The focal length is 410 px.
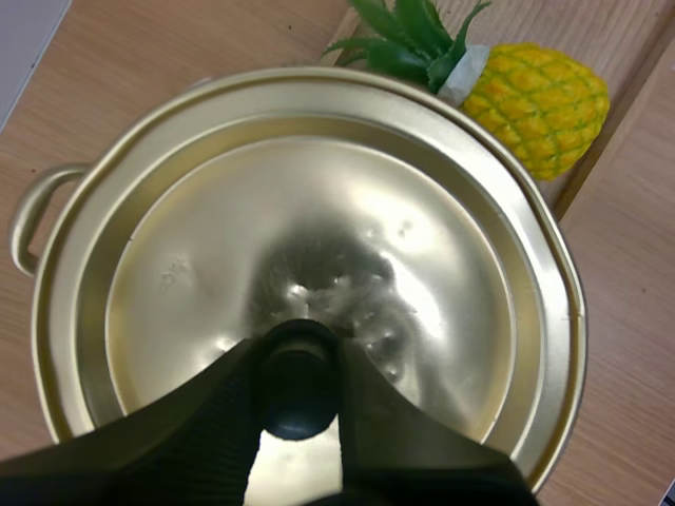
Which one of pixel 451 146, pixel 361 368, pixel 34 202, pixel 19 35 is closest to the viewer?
pixel 361 368

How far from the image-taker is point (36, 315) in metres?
0.128

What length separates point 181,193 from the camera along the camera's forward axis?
134 millimetres

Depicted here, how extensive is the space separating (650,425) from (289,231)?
0.252m

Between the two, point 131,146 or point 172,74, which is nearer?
point 131,146

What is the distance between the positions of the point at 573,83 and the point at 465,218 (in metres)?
0.094

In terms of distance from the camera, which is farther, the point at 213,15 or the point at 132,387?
the point at 213,15

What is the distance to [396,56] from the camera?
0.583 ft

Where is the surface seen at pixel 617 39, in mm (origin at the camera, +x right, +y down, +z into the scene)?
(153, -116, 227)

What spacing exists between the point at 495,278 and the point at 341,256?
5.0 centimetres

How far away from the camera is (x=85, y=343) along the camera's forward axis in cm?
13.3

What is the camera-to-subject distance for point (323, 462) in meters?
0.139

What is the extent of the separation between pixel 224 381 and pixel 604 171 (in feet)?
0.712

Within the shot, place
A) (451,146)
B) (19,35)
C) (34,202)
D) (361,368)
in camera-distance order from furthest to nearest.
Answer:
(19,35), (34,202), (451,146), (361,368)

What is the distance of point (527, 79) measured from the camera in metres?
0.172

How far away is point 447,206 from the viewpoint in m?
0.130

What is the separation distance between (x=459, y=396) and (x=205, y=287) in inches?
3.66

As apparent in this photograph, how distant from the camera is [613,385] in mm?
241

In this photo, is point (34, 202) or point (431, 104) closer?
point (431, 104)

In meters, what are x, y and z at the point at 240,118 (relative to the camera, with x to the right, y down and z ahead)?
(-0.031, -0.039, 0.125)

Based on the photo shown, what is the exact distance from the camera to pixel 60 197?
0.240 metres

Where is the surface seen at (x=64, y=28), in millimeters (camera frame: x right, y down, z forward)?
(-163, -128, 238)

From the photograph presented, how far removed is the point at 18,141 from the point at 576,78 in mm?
299
